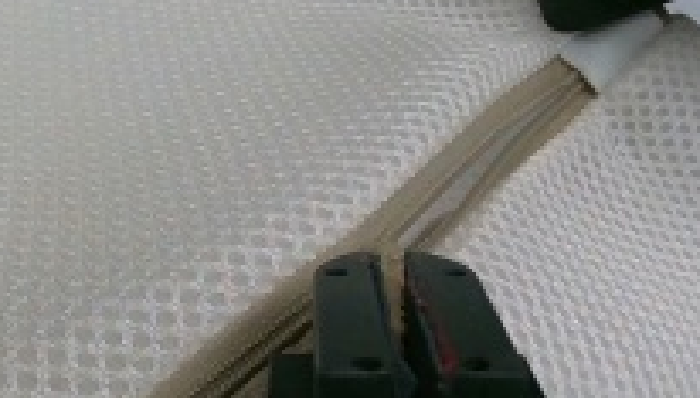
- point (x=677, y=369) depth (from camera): 16.3 centimetres
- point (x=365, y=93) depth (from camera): 18.0 centimetres
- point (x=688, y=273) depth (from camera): 17.8 centimetres
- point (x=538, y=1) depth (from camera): 20.8 centimetres
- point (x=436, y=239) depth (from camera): 15.9 centimetres
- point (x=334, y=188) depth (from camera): 14.9 centimetres
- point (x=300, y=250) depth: 12.9 centimetres
